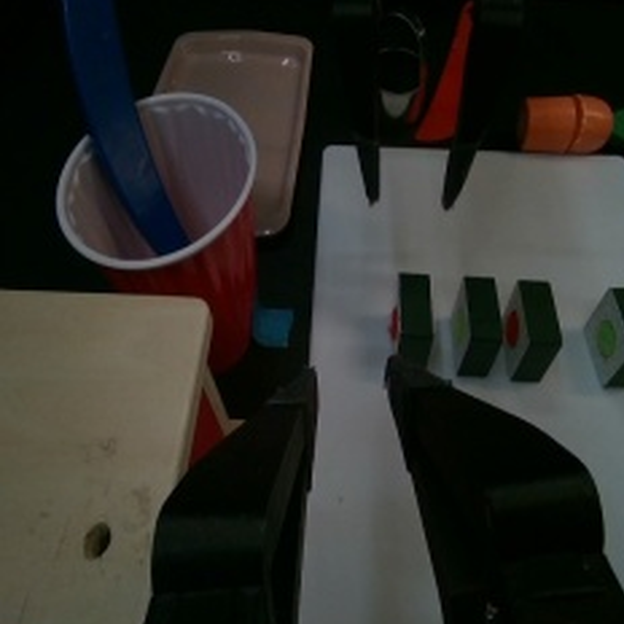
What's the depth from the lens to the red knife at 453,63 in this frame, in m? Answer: 0.393 metres
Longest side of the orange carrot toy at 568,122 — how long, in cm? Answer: 7.1 centimetres
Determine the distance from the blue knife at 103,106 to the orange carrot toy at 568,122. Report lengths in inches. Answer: 12.6 inches
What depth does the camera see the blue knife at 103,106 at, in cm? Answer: 19.9 centimetres
